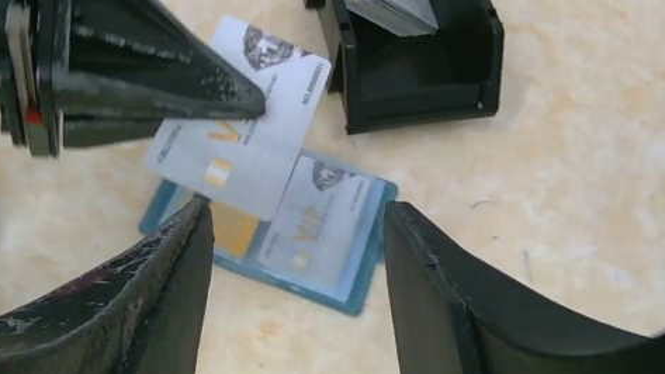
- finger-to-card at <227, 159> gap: 3.8 inches.
